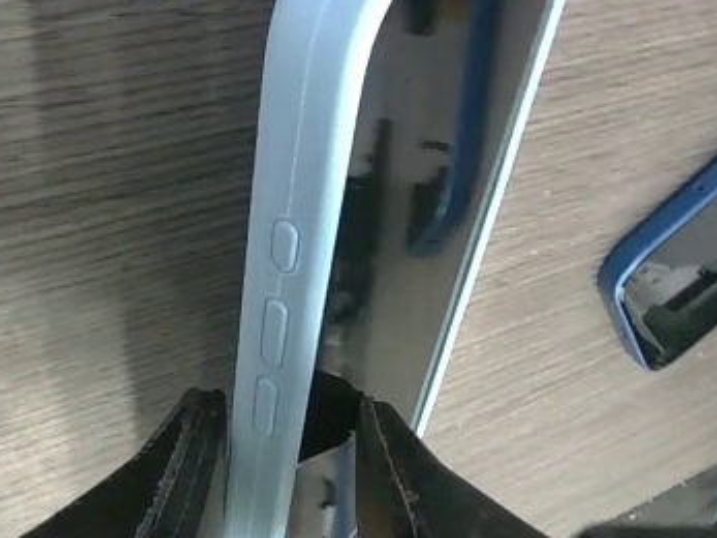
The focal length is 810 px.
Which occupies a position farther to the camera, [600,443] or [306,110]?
[600,443]

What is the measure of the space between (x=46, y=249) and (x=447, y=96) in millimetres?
67

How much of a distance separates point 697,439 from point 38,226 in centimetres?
32.5

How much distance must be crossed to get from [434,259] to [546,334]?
9.1 cm

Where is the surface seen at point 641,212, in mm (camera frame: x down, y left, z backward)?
(-15, -74, -218)

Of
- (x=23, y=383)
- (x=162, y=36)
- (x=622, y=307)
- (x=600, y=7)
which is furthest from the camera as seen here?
(x=622, y=307)

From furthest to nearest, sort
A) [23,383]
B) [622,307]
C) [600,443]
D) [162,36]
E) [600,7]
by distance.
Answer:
1. [600,443]
2. [622,307]
3. [600,7]
4. [23,383]
5. [162,36]

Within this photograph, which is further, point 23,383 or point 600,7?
point 600,7

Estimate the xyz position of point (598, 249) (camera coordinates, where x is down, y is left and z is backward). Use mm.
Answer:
(-5, -63, -218)

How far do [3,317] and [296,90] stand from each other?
6.8 cm

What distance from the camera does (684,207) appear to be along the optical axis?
0.218 metres

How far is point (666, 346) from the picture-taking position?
0.261 m

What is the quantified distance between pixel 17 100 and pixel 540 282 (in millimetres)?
142

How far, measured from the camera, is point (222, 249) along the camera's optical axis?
0.147 metres

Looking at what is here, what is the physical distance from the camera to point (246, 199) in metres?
0.143

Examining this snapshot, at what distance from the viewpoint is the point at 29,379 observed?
14.0 centimetres

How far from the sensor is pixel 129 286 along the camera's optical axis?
140mm

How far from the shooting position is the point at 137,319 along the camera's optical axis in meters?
0.145

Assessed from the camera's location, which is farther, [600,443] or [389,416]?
[600,443]

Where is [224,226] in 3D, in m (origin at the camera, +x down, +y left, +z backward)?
(-0.007, 0.024, -0.144)

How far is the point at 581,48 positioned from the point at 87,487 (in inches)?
5.32

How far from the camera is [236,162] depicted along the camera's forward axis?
0.450 feet

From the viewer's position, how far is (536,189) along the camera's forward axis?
0.614 ft
